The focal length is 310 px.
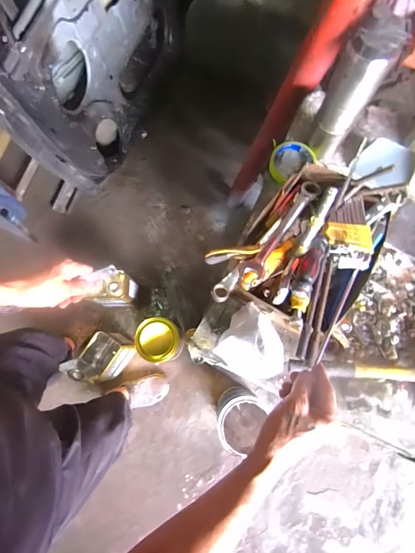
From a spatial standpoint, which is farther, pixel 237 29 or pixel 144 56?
pixel 144 56

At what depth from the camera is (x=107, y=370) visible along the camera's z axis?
3.552 ft

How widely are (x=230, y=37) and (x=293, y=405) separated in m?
1.41

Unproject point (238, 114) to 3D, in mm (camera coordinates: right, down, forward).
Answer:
(139, -720, 1388)

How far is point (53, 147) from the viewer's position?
1.13 metres

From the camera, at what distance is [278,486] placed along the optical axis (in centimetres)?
116.8

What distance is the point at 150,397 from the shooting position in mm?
1212

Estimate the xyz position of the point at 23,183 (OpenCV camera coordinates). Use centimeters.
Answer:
(-85.5, -43.2, 144.2)

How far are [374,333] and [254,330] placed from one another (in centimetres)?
21.8

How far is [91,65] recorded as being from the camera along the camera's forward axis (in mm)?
1083

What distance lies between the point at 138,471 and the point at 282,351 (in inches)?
37.94

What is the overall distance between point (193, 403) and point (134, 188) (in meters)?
0.98

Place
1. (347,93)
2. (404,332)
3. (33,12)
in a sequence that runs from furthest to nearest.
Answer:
(33,12) > (404,332) > (347,93)

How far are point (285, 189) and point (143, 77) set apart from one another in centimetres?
127.1

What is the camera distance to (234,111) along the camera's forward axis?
1.39m

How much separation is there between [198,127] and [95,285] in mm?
1170

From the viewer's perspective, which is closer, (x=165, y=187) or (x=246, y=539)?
(x=246, y=539)

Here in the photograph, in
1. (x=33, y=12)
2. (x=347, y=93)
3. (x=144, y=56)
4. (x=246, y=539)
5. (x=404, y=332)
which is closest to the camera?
(x=347, y=93)

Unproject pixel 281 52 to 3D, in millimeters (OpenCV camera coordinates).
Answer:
(287, -861, 1198)

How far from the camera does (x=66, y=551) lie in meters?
1.07

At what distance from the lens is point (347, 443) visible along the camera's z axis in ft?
3.92

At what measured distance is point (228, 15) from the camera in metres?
1.19
